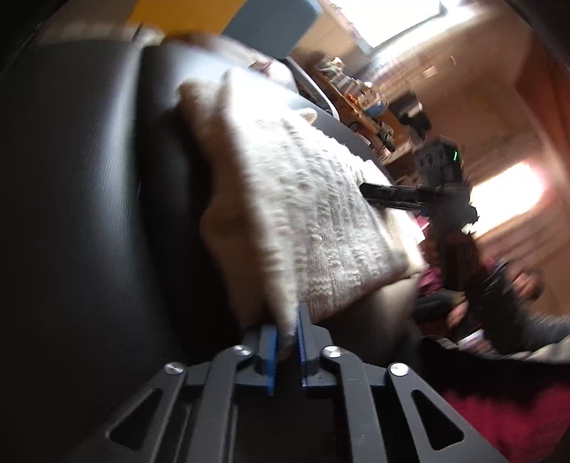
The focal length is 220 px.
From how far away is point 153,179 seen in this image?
0.12 meters

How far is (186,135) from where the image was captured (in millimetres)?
147

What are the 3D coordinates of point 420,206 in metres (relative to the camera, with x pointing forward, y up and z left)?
(0.222, 0.049, -0.164)

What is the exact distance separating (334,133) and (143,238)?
49.6 cm

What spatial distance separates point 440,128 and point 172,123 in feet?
10.50

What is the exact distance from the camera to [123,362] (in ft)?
0.23

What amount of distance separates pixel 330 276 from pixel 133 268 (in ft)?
0.36

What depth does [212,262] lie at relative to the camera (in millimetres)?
122

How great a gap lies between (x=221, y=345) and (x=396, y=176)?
2.99m

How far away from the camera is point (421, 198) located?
217mm

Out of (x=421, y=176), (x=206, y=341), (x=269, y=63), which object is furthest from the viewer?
(x=269, y=63)

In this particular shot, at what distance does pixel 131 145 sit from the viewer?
11.1cm

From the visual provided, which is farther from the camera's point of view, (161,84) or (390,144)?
(390,144)

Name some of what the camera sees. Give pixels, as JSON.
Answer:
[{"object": "sweater", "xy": [313, 213]}, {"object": "red rug", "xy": [499, 420]}]

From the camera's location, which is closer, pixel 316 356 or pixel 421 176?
pixel 316 356

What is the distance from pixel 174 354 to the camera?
8.7 cm

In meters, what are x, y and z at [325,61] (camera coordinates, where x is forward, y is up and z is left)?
(1.014, 1.201, -0.272)

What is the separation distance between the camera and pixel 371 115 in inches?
64.04
